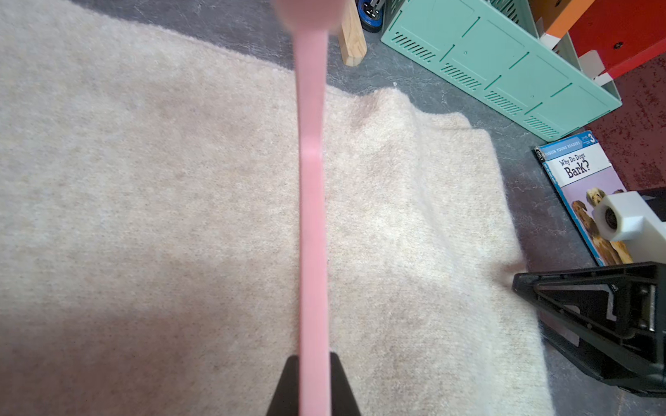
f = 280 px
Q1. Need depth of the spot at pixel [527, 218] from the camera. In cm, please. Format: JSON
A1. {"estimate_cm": 36.9}

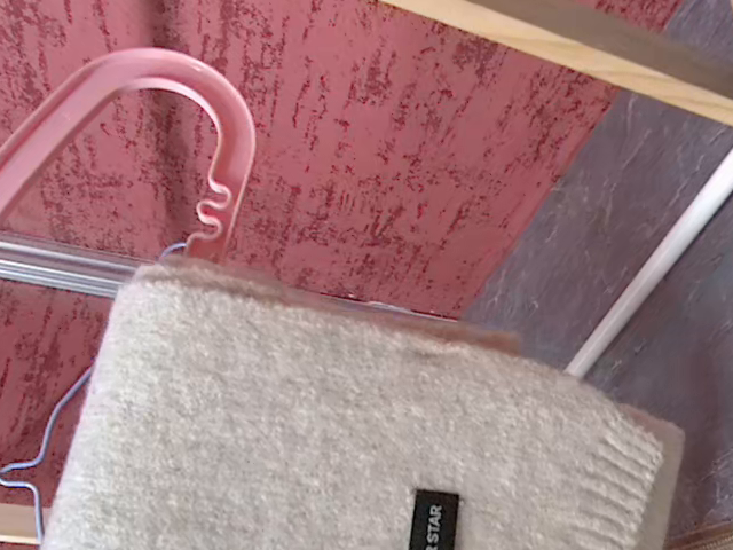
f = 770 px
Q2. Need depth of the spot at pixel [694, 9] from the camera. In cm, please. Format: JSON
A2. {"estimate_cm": 48.6}

